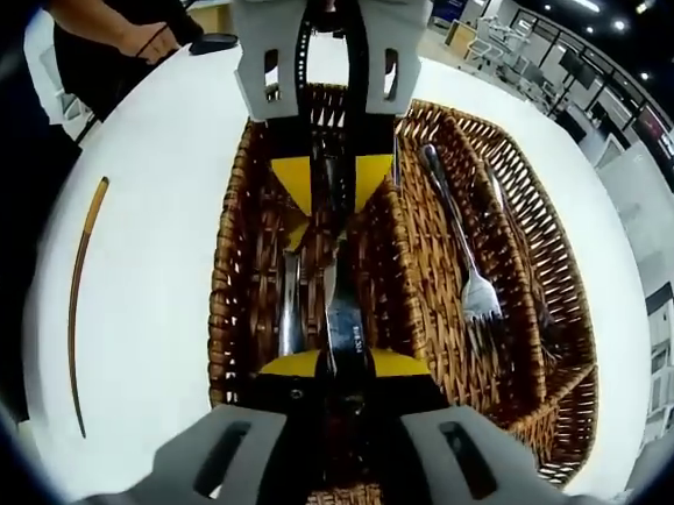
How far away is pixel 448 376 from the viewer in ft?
0.429

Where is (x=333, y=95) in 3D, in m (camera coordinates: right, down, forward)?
(-0.003, -0.130, 0.174)

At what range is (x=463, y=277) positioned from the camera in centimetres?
16.1

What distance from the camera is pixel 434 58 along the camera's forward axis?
2.425 meters

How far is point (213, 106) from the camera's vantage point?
217mm

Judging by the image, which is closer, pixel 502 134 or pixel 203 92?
pixel 502 134

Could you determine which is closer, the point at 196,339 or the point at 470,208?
the point at 196,339

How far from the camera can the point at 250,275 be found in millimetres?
138

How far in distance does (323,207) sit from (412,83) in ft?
0.336

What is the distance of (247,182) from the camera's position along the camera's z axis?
0.416 feet

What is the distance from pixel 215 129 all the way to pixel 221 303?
0.195m

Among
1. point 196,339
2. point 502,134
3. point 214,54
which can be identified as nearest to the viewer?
point 196,339

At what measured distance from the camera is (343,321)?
0.412 feet

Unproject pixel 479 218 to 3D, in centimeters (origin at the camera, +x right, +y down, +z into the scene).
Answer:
(10.8, -2.5, 16.4)

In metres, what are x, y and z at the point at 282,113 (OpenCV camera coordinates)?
(-0.026, -0.064, 0.099)

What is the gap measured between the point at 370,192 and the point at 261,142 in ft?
0.271

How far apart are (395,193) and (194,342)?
148 millimetres

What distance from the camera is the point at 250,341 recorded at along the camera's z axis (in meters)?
0.125

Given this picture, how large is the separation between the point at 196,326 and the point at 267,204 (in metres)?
0.094

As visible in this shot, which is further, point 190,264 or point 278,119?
point 190,264

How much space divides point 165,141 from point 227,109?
0.250 ft

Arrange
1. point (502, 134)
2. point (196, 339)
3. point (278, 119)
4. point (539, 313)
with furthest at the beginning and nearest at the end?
point (502, 134)
point (539, 313)
point (196, 339)
point (278, 119)

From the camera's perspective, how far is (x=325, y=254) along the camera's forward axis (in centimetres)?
15.6
